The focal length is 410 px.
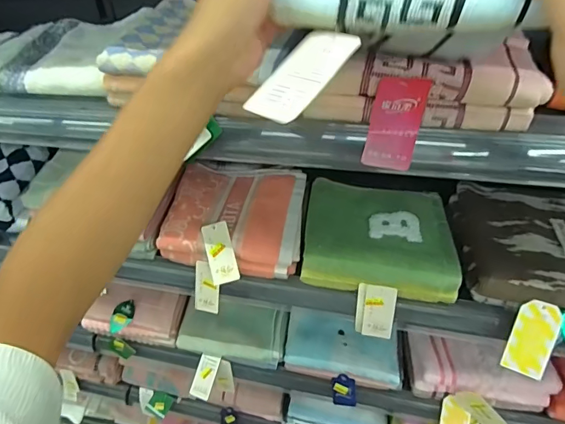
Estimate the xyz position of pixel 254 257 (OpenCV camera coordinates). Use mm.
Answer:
(-40, 61, 542)

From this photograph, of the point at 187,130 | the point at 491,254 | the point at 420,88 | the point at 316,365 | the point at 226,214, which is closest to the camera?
the point at 187,130

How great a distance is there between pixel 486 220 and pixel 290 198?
25.3cm

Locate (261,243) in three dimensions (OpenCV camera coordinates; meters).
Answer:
(-0.031, 0.043, 0.546)

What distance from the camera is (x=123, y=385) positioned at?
0.93 meters

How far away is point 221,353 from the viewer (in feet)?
2.34

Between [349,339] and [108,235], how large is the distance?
1.727 feet

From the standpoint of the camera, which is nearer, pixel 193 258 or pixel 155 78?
pixel 155 78

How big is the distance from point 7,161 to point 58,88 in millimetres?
278

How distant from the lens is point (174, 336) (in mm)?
726

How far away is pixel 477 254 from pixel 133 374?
77.5cm

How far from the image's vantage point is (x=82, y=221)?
10.18 inches

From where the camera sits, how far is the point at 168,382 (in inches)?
35.35

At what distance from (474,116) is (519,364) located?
1.004ft

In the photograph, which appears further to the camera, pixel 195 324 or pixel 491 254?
pixel 195 324

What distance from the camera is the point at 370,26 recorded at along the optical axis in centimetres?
27.8

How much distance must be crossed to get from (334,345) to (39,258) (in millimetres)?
551

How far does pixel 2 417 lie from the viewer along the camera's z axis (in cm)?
22.1

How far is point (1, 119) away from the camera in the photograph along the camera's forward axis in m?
0.46

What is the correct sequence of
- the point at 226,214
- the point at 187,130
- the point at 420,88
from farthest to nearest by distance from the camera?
1. the point at 226,214
2. the point at 420,88
3. the point at 187,130

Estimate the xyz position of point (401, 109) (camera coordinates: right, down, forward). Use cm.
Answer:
(9.8, -8.6, 36.3)

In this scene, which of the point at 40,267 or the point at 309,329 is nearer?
the point at 40,267

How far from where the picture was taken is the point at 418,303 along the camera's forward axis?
54.0cm
